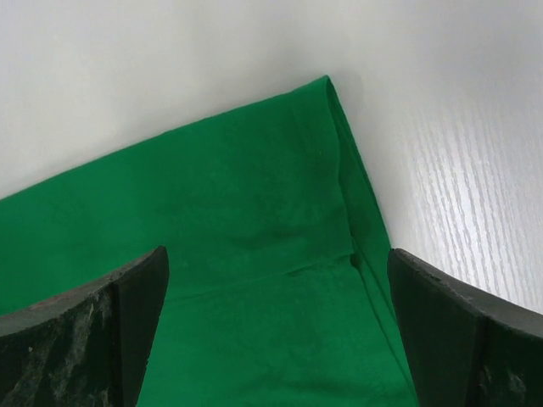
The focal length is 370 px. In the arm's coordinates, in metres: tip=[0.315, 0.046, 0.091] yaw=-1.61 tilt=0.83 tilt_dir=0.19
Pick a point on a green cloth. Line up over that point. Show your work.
Green cloth: at (240, 190)
Spot straight below the gripper: (308, 232)
Error right in the image: about -0.043 m
Error up in the image: about 0.024 m
Image right, in the arm's axes = (cos(yaw), sin(yaw)) = (cos(-1.61), sin(-1.61)) = (-0.039, -0.999)
Image up, in the arm's axes = (-sin(yaw), cos(yaw)) = (0.999, -0.039)
Move = error right * image right + error up * image up = -0.043 * (-0.039, -0.999) + 0.024 * (0.999, -0.039) = (0.026, 0.042) m
Goal = tip + move = (0.315, 0.046) + (0.026, 0.042) = (0.341, 0.088) m
Distance to move = sqrt(0.026^2 + 0.042^2) = 0.049 m
Lined up before the move (within 0.02 m)? 0.049 >= 0.02, so no
